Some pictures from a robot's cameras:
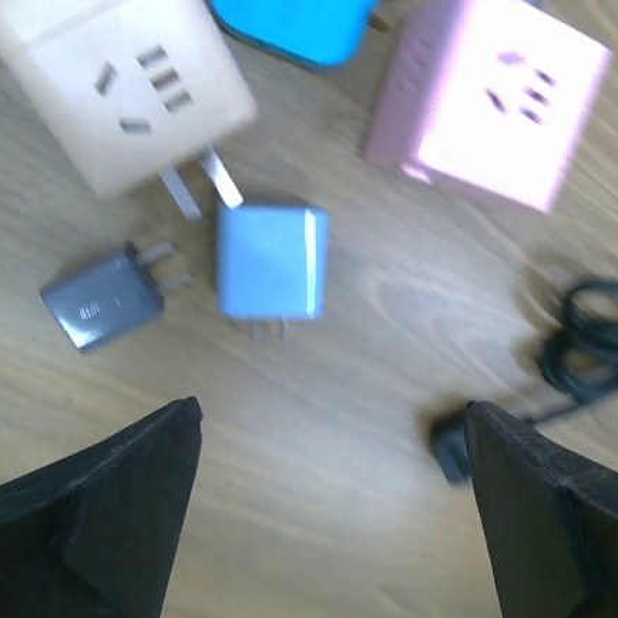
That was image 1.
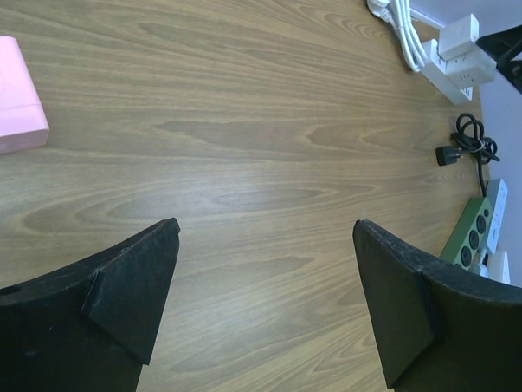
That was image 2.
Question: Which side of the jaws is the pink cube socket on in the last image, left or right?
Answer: Left

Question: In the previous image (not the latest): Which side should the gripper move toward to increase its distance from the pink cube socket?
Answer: Left

